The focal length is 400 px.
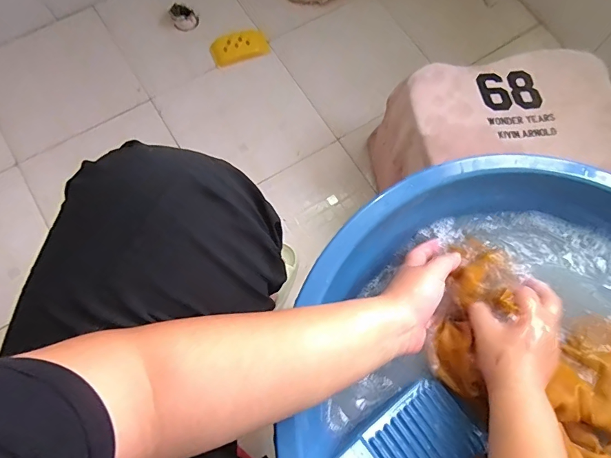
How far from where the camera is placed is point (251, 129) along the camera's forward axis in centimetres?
89.0

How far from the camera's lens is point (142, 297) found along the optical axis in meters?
0.30

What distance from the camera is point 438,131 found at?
0.62 meters

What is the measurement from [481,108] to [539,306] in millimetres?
398

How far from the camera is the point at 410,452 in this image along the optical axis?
367 mm

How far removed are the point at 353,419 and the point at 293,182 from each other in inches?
22.22

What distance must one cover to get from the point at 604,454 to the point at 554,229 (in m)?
0.23

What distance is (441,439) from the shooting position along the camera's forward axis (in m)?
0.38

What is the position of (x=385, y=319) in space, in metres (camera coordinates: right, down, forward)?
(0.066, 0.075, 0.329)

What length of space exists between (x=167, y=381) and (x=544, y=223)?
42.6 centimetres

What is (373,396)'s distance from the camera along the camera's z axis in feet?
1.32

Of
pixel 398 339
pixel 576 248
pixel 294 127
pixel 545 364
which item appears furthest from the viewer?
pixel 294 127

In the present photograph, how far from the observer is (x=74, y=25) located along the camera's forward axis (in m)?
1.00

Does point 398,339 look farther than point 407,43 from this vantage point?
No

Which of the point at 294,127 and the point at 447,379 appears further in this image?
the point at 294,127

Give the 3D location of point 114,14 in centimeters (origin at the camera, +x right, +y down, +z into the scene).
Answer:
(-45.8, -51.7, 100.7)

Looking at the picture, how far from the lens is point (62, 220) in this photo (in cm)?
31.0

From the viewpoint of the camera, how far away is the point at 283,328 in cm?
30.5

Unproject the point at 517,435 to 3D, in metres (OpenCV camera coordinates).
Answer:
(0.172, 0.168, 0.315)

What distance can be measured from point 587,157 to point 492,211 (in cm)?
31.5

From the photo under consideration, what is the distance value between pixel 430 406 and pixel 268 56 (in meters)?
0.82

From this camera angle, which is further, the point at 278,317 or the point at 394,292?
the point at 394,292

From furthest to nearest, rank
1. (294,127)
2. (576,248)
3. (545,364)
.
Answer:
(294,127) > (576,248) > (545,364)
